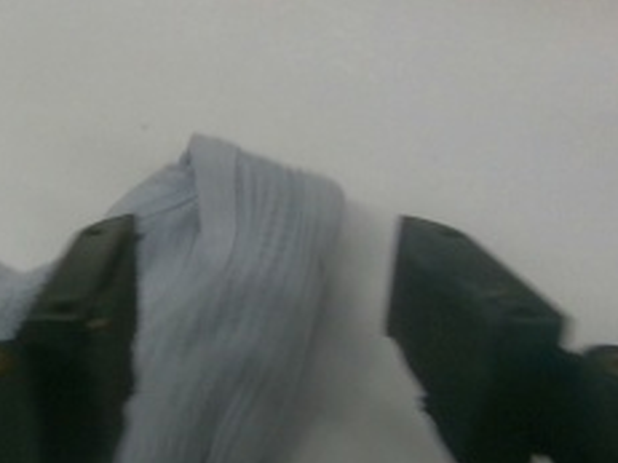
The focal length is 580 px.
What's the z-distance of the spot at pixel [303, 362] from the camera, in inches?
Its depth is about 6.5 in.
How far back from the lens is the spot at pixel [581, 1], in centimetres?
Roughly 24.8 cm.
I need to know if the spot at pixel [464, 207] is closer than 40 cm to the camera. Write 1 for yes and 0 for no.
1
